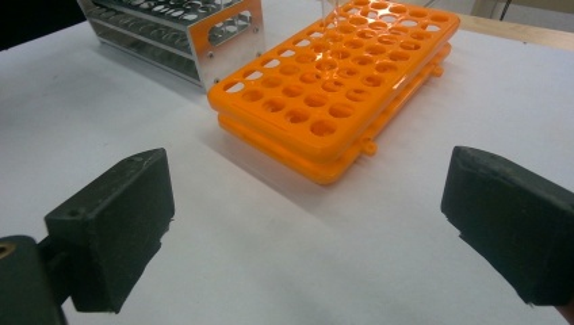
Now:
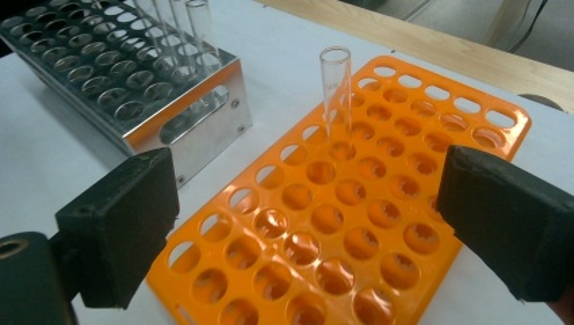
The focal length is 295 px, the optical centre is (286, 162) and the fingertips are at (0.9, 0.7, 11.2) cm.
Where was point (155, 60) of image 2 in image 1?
out of view
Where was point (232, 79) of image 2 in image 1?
[254, 8]
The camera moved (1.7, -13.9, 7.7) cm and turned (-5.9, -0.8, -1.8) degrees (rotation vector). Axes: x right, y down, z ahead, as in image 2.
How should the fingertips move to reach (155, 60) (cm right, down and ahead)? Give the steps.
Match in image 1: out of view, so can't triangulate
Depth by eye: about 22.6 cm
Right of the camera = (x - centre x) * depth / focal length = (155 - 286) * 22.6 / 295 = -10.0 cm
Down from the camera = (y - centre y) * depth / focal length = (60 - 162) * 22.6 / 295 = -7.8 cm
From the fingertips = (right, down, depth) - fingertips = (-10.0, -7.8, 22.6) - (0.9, 0.7, 11.2) = (-10.9, -8.5, 11.4) cm
Between the fingers? no
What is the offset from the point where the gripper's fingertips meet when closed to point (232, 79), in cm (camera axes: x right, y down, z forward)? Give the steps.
Match in image 1: (254, 8)
Lens distortion: small
Without the rotation = (254, 8) rotated by (5.9, 0.8, 1.8) degrees = (262, -34)
Shift in y = -34 - 79 = -113 px
Pixels from centre = -34 - 162 = -196 px
Depth = (focal length * move down - pixels from centre * move ahead) / shift = (295 * (-13.9) - (-196) * 7.7) / (-113) = (-4100.5 - (-1509.2)) / (-113) = -2591.3 / (-113) = 22.9 cm
Right of the camera = (x - centre x) * depth / focal length = (232 - 286) * 22.9 / 295 = -4.2 cm
Down from the camera = (y - centre y) * depth / focal length = (79 - 162) * 22.9 / 295 = -6.4 cm
From the fingertips = (right, down, depth) - fingertips = (-4.2, -6.4, 22.9) - (0.9, 0.7, 11.2) = (-5.1, -7.1, 11.7) cm
Between the fingers? no
